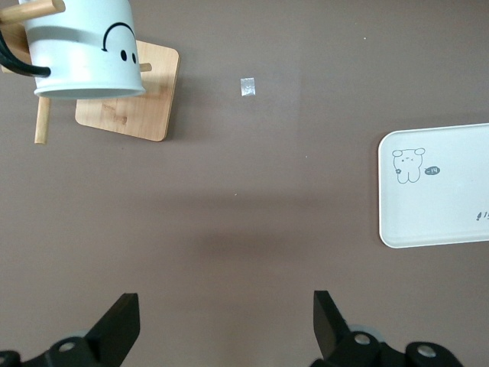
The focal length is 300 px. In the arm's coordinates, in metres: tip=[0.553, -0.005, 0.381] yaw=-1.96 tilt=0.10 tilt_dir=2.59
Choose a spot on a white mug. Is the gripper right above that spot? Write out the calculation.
White mug: at (82, 46)
Spot straight below the gripper: (244, 182)
Gap right in the picture ≈ -0.120 m
Gap up in the picture ≈ 0.161 m
Picture right, in the arm's axes = (cos(yaw), sin(yaw)) = (cos(-1.96), sin(-1.96)) = (-0.379, -0.925)
Picture up, in the arm's axes = (-sin(yaw), cos(yaw)) = (0.925, -0.379)
Move = gap right × picture right + gap up × picture up = -0.120 × (-0.379, -0.925) + 0.161 × (0.925, -0.379) = (0.194, 0.050) m
Goal = tip + move = (0.553, -0.005) + (0.194, 0.050) = (0.747, 0.045) m
Distance to move = √(0.194² + 0.050²) = 0.200 m
Lined up (within 0.02 m)? 0.200 ≥ 0.02, so no
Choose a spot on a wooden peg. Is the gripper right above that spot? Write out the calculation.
Wooden peg: at (44, 102)
Spot straight below the gripper: (244, 182)
Gap right in the picture ≈ -0.188 m
Gap up in the picture ≈ 0.123 m
Picture right, in the arm's axes = (cos(yaw), sin(yaw)) = (cos(-1.96), sin(-1.96)) = (-0.379, -0.925)
Picture up, in the arm's axes = (-sin(yaw), cos(yaw)) = (0.925, -0.379)
Move = gap right × picture right + gap up × picture up = -0.188 × (-0.379, -0.925) + 0.123 × (0.925, -0.379) = (0.185, 0.127) m
Goal = tip + move = (0.553, -0.005) + (0.185, 0.127) = (0.738, 0.122) m
Distance to move = √(0.185² + 0.127²) = 0.224 m
Lined up (within 0.02 m)? 0.224 ≥ 0.02, so no
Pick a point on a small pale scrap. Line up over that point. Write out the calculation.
Small pale scrap: at (248, 82)
Spot straight below the gripper: (244, 182)
Gap right in the picture ≈ 0.010 m
Gap up in the picture ≈ 0.177 m
Picture right, in the arm's axes = (cos(yaw), sin(yaw)) = (cos(-1.96), sin(-1.96)) = (-0.379, -0.925)
Picture up, in the arm's axes = (-sin(yaw), cos(yaw)) = (0.925, -0.379)
Move = gap right × picture right + gap up × picture up = 0.010 × (-0.379, -0.925) + 0.177 × (0.925, -0.379) = (0.160, -0.076) m
Goal = tip + move = (0.553, -0.005) + (0.160, -0.076) = (0.713, -0.081) m
Distance to move = √(0.160² + (-0.076)²) = 0.177 m
Already lined up (within 0.02 m)? 0.177 ≥ 0.02, so no
